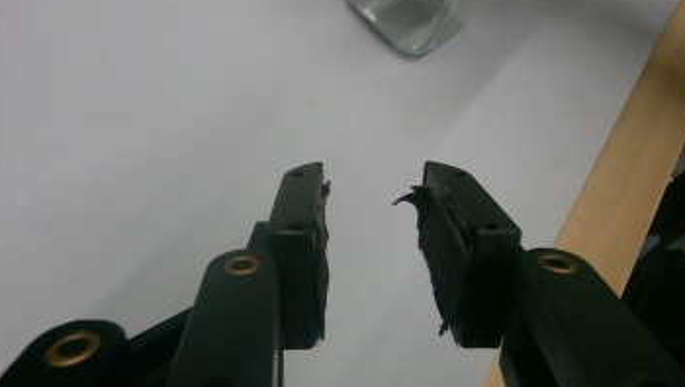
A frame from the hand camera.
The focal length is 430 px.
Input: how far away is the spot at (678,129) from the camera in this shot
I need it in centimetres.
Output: 33.4
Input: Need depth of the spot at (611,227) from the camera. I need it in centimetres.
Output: 27.2
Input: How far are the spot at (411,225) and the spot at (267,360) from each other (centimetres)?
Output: 18.3
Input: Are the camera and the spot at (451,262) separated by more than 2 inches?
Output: yes
